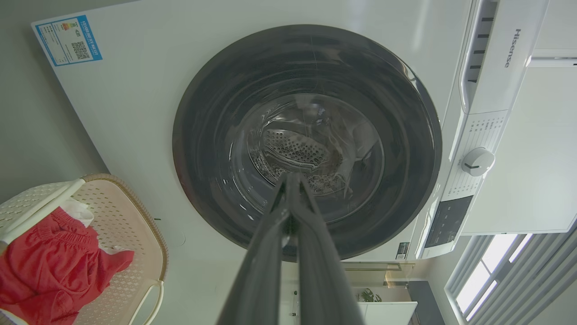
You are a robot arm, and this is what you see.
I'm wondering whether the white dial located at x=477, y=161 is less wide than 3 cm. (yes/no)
No

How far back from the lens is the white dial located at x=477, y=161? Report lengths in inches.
Looks like 16.6 in.

